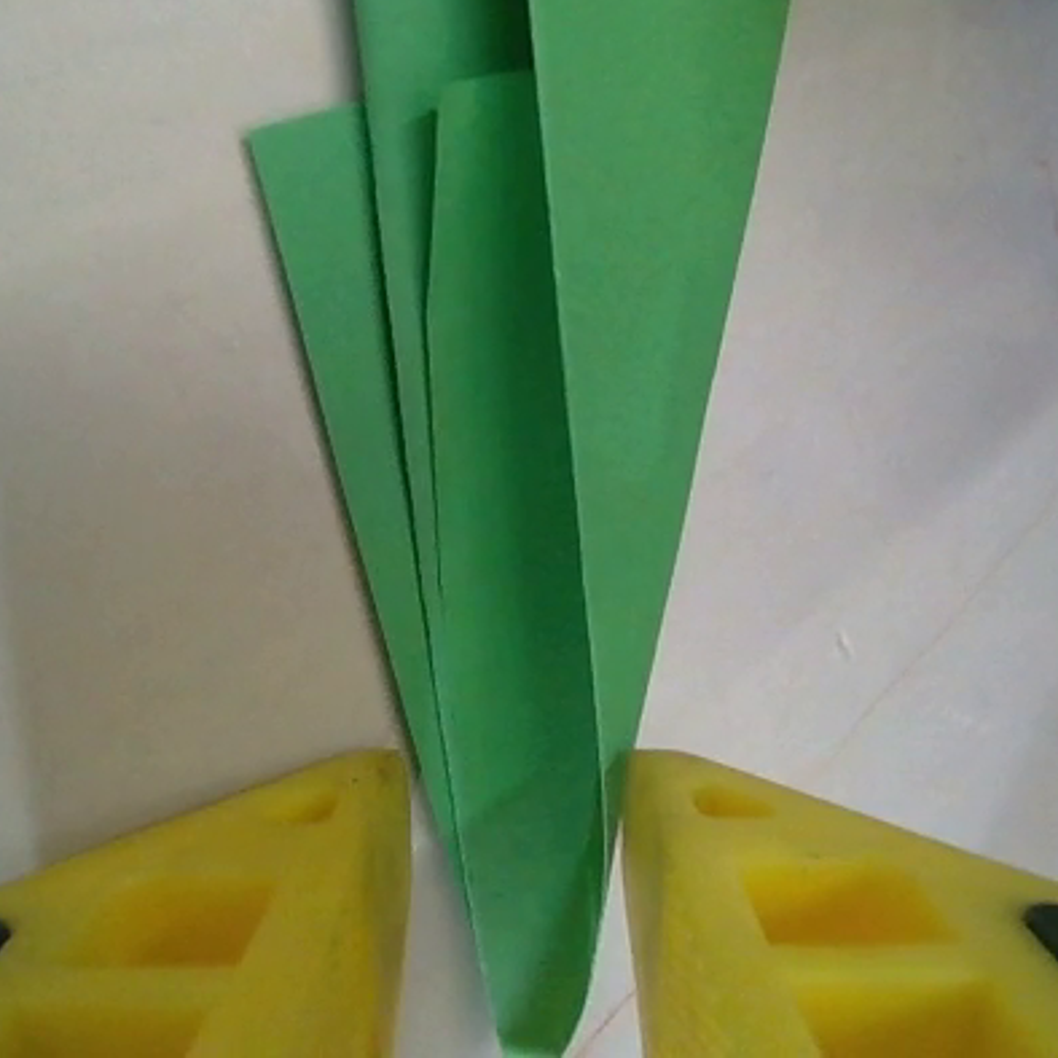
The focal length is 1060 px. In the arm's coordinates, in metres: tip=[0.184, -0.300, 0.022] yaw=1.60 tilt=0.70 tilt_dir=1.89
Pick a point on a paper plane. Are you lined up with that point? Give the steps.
Paper plane: at (551, 441)
Spot straight below the gripper: (498, 791)
Error right in the picture ~ 0.005 m
Error up in the picture ~ 0.033 m
Picture right, in the arm's axes = (cos(yaw), sin(yaw)) = (cos(1.60), sin(1.60)) = (-0.029, 1.000)
Picture up, in the arm's axes = (-sin(yaw), cos(yaw)) = (-1.000, -0.029)
Move = error right * picture right + error up * picture up = 0.005 * (-0.029, 1.000) + 0.033 * (-1.000, -0.029) = (-0.033, 0.004) m
New position = tip + move = (0.184, -0.300) + (-0.033, 0.004) = (0.151, -0.296) m
Distance to move = sqrt((-0.033)**2 + 0.004**2) = 0.033 m
Lined up (within 0.02 m)? 0.033 >= 0.02, so no
